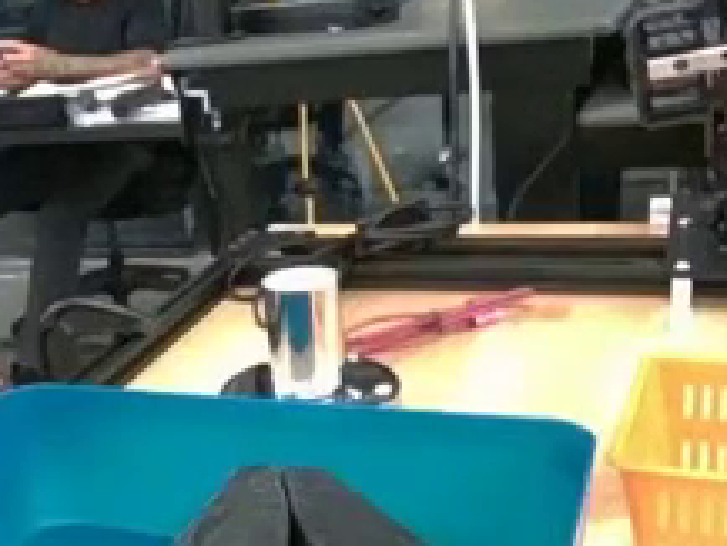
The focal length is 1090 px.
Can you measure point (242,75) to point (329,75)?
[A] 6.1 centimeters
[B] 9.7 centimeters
[B]
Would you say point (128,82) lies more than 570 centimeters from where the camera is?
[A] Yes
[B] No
[B]
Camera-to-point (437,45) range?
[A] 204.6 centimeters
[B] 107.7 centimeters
[B]
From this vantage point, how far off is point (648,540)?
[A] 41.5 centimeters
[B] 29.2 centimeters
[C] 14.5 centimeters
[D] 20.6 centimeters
[A]
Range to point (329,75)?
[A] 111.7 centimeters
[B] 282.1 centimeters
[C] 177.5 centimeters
[A]
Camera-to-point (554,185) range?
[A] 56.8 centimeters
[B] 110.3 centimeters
[B]
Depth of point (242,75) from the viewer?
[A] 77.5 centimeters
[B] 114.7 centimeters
[B]
